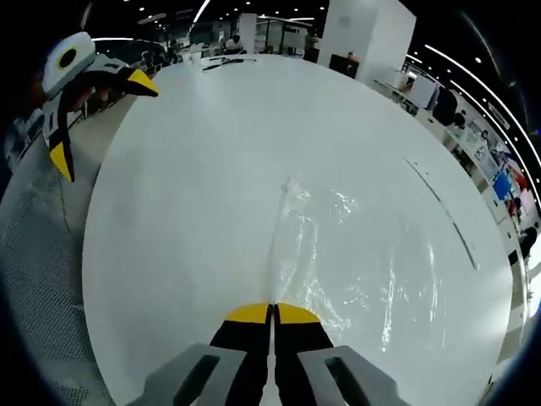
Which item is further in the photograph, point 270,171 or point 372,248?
point 270,171

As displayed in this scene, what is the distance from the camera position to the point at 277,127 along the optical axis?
0.892 feet

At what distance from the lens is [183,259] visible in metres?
0.142

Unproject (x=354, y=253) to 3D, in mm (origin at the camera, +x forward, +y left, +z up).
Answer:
(162, -84, -35)

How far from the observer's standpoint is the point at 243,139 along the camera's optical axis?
0.241 meters

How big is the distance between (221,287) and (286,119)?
294 millimetres

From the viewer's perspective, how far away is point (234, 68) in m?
0.563

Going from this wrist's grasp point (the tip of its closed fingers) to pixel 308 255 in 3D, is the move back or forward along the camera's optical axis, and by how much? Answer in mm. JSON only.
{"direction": "forward", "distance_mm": 29}

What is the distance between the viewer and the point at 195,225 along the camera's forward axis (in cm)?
16.1

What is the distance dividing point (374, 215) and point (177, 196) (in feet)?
0.759

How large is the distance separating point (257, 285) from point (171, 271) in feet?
0.253

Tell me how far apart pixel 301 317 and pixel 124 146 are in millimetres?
365

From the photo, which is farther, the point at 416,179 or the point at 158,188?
the point at 416,179

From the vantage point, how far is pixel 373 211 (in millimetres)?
196

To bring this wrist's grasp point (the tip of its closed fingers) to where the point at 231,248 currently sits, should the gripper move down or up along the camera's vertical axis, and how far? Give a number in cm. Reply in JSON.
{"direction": "up", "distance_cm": 2.9}

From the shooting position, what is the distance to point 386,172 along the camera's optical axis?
0.804 feet

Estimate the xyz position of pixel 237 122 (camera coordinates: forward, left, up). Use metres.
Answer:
(0.271, 0.058, 0.164)

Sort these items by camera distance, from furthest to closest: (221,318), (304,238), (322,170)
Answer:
(322,170) → (304,238) → (221,318)

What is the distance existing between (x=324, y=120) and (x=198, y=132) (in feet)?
0.793

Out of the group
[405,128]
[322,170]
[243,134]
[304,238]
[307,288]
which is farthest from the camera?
[405,128]

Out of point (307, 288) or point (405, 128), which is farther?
point (405, 128)

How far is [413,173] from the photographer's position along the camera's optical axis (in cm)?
26.5

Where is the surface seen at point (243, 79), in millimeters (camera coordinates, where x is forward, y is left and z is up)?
(450, 88, 456)

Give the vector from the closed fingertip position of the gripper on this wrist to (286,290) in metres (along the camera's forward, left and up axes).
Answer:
(0.011, -0.001, -0.005)

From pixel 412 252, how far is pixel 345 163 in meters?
0.156

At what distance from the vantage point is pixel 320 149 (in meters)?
0.250

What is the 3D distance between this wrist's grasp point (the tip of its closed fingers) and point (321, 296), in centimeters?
3.6
